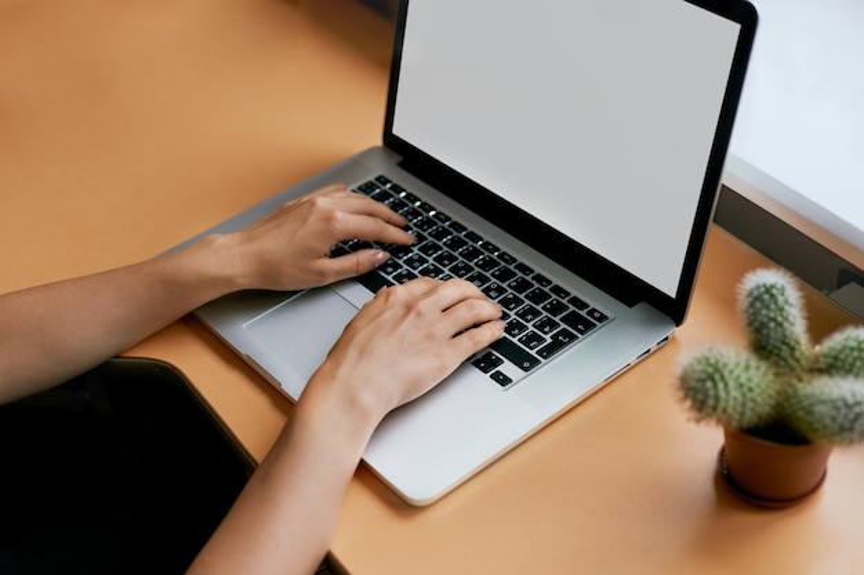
Of the terracotta pot near [772, 469] and the surface at [855, 40], the one nearer the lens is the terracotta pot near [772, 469].
Of the trackpad near [304, 328] and the potted cactus near [777, 393], the lower depth value goes to the potted cactus.
With the surface at [630, 345] set to zero depth, the surface at [329, 119] sits at 0.31 m.
